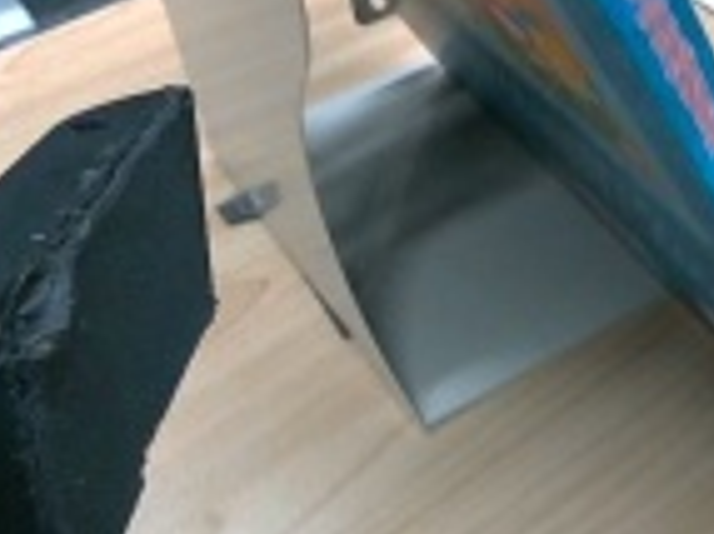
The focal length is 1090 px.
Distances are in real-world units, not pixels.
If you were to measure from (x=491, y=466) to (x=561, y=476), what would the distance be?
17mm

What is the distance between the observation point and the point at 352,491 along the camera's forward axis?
0.27 metres

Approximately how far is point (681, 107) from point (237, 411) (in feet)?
0.62

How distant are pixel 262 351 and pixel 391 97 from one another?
0.11 meters

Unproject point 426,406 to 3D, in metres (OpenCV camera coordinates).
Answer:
(0.019, 0.035, 0.281)

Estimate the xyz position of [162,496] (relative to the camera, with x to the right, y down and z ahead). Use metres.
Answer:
(-0.046, 0.056, 0.280)

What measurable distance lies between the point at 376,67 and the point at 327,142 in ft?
0.14

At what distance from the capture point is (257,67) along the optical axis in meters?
0.25

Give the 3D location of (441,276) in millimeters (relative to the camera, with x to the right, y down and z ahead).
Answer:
(25, 3, 311)

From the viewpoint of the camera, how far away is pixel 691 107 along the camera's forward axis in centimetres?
13.0

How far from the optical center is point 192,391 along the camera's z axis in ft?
0.99

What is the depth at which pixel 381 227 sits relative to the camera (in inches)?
12.98

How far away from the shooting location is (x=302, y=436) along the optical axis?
0.931 ft

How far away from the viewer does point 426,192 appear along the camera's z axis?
337 mm

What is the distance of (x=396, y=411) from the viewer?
0.930 ft

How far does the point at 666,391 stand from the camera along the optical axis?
0.889ft
